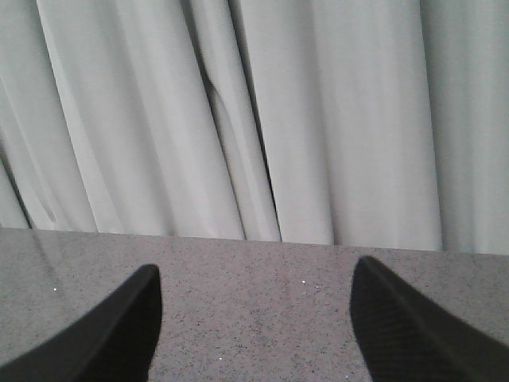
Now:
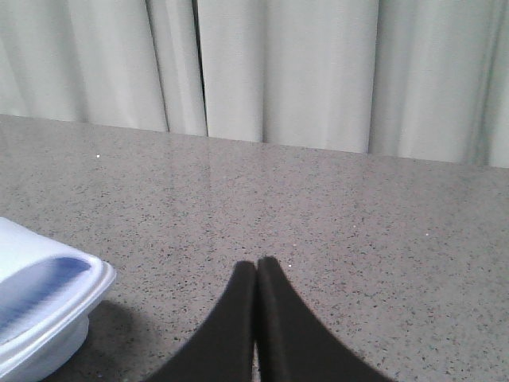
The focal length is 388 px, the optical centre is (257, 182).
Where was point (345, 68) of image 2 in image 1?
[407, 175]
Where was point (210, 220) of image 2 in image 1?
[298, 350]
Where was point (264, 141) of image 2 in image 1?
[336, 243]
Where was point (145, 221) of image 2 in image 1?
[239, 353]
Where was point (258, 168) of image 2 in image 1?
[335, 279]
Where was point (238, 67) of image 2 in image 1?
[304, 181]
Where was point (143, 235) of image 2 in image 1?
[240, 370]
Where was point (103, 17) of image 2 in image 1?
[183, 151]
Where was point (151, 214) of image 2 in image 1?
[243, 344]
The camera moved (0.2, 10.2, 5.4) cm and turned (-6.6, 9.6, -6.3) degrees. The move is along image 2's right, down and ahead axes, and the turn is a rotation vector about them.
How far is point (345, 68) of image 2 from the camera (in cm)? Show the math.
Match in image 1: (407, 175)
Lens distortion: small
With the camera's turn undone = (407, 175) rotated by (6.6, -9.6, 6.3) degrees = (339, 144)
Disparity in y = 144 - 68 = 76 px
Pixels from centre = 144 - 182 = -38 px
Depth = (focal length · move down - pixels from centre · move ahead) / disparity = (388 · 10.2 - (-38) · 5.4) / 76 = (3957.6 - (-205.2)) / 76 = 4162.8 / 76 = 54.8 cm
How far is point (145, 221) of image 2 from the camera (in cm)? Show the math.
Match in image 1: (239, 353)
Lens distortion: small
With the camera's turn undone = (239, 353) rotated by (6.6, -9.6, 6.3) degrees = (159, 299)
Disparity in y = 299 - 221 = 78 px
Pixels from centre = 299 - 182 = 117 px
Depth = (focal length · move down - pixels from centre · move ahead) / disparity = (388 · 10.2 - 117 · 5.4) / 78 = (3957.6 - 631.8) / 78 = 3325.8 / 78 = 42.6 cm
